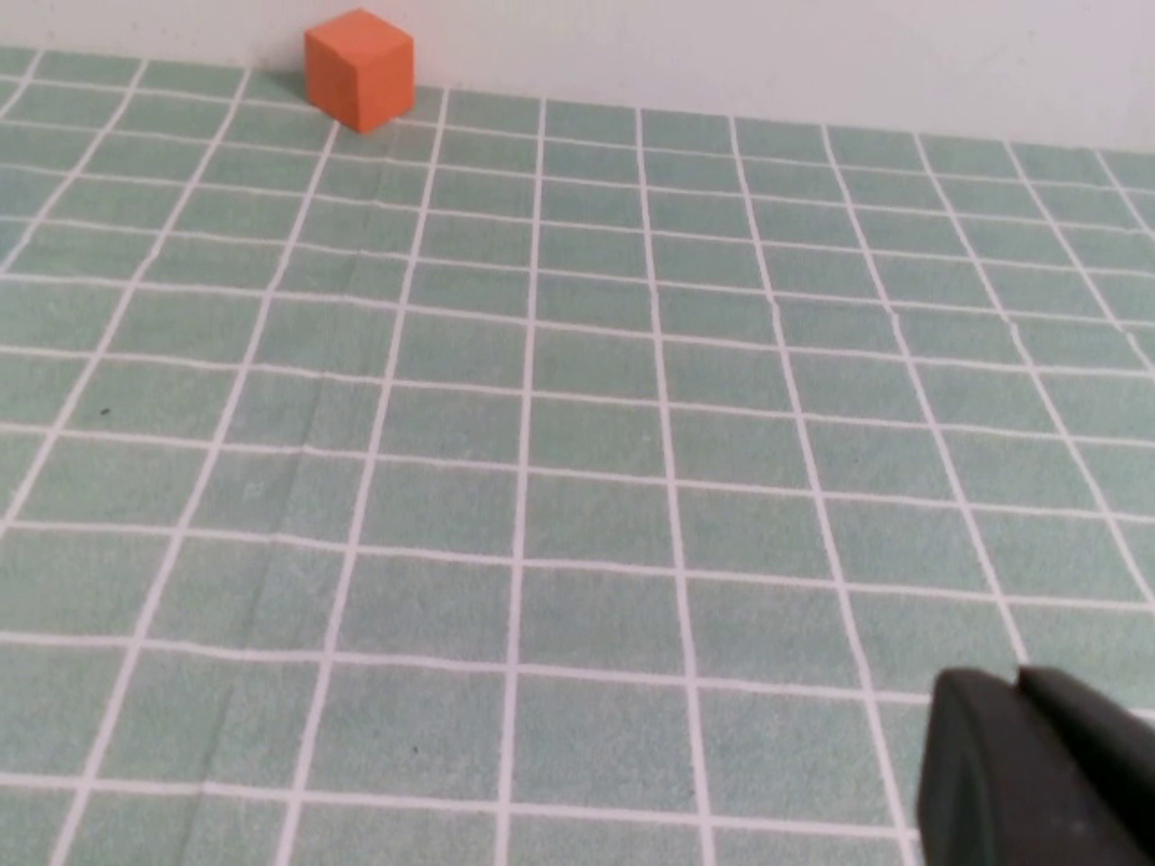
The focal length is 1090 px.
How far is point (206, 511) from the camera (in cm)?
33.3
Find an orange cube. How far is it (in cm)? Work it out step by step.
Location: (360, 67)
Opposite edges: (304, 71), (414, 71)
Size in pixels = 414 - 304 = 110 px
True size: about 5.3 cm
Distance from the camera = focal length * true size / size in pixels = 1090 * 5.3 / 110 = 52.5 cm
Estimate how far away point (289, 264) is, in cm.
44.1
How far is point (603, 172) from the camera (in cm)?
53.4
